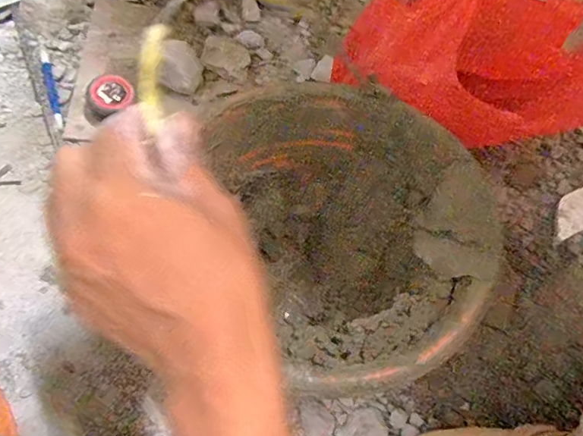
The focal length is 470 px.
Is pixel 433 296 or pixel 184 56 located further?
pixel 184 56

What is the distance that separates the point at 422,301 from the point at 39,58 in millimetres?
588

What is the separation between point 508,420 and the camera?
1.553 feet

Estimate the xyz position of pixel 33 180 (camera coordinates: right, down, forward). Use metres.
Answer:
(-0.302, -0.044, 0.548)

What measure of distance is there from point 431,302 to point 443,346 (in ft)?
0.129

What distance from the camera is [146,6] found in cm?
69.4

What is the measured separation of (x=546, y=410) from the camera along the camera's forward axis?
18.85 inches

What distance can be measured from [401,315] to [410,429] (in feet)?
0.657

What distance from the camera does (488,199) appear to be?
1.925ft

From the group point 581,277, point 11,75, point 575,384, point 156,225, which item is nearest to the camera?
point 156,225

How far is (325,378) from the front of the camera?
0.985ft

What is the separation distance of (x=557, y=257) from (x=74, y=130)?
605mm

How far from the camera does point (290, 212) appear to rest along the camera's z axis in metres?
0.512

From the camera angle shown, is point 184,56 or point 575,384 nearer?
point 575,384

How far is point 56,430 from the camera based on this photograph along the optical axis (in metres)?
0.426

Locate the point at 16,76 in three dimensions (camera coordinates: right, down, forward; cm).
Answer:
(-35.8, -18.3, 61.1)

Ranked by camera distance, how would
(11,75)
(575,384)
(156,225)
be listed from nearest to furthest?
(156,225) < (575,384) < (11,75)

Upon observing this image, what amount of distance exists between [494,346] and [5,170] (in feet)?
1.941

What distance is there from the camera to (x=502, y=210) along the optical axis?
57.9cm

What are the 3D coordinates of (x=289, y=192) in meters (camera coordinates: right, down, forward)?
(-0.002, -0.028, 0.511)

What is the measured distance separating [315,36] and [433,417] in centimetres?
53.9

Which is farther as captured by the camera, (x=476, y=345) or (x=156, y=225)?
(x=476, y=345)

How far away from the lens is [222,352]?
0.185 metres
